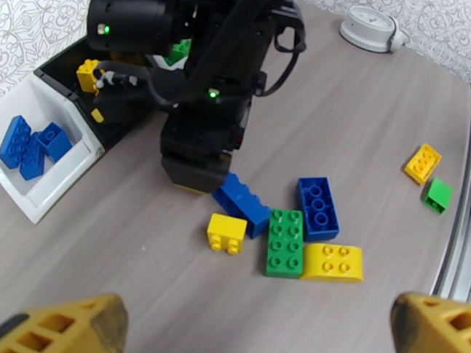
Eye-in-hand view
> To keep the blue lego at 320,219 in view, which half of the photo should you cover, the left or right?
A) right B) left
B) left
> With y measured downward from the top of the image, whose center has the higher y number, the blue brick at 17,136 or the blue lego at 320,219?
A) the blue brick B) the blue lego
B) the blue lego
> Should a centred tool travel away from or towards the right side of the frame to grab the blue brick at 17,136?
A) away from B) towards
A) away from
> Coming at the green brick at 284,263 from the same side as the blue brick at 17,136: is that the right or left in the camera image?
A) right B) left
B) left
